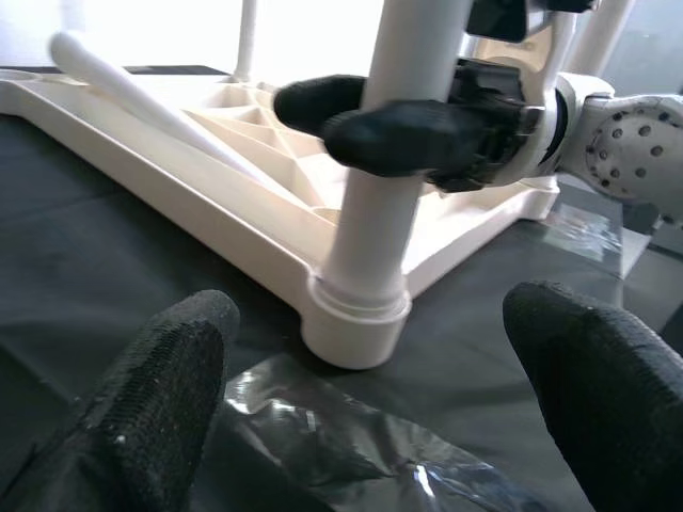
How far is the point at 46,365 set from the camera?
0.684ft

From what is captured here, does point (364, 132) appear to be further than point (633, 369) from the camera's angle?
Yes

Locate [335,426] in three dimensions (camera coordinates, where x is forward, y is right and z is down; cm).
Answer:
(21.3, -0.6, 8.3)

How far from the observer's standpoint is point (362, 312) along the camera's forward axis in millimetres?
231

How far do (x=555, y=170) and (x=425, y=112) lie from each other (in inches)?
5.79

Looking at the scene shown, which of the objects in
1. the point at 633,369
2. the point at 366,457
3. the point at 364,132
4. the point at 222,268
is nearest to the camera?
the point at 633,369

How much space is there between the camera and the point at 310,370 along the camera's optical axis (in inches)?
9.50

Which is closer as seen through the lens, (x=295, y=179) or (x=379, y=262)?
(x=379, y=262)

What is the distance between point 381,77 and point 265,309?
0.16m

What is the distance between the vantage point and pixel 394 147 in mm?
167

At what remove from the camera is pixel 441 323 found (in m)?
0.30

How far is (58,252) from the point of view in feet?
0.93

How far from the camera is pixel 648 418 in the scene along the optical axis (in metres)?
0.06

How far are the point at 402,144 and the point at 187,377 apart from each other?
125mm

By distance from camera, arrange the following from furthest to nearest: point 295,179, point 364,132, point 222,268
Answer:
point 295,179 → point 222,268 → point 364,132

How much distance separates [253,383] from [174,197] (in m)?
0.17

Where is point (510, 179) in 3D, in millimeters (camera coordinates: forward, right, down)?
(236, 87, -41)

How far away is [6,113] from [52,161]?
14.0cm

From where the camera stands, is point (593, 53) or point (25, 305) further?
point (593, 53)

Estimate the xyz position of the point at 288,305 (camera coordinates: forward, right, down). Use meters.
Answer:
(0.284, -0.039, 0.032)

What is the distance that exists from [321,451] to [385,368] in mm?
70

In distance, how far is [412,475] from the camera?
19.8cm

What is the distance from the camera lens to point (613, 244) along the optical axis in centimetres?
48.8
